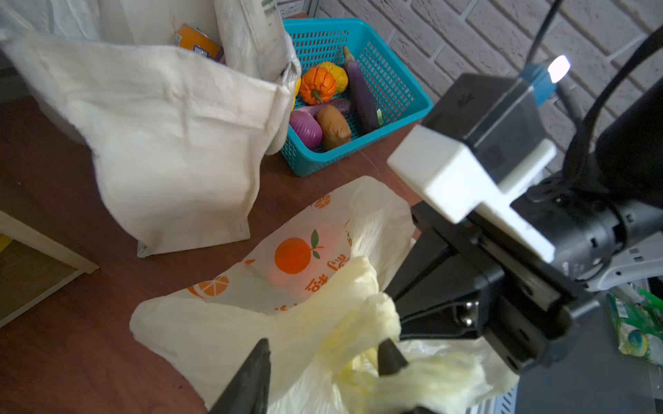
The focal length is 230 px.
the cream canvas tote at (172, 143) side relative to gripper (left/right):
left
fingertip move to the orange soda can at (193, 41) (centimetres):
left 17.4, up 14.4, forward 32.1
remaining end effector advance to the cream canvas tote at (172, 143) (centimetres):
11.9
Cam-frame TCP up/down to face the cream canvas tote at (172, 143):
up
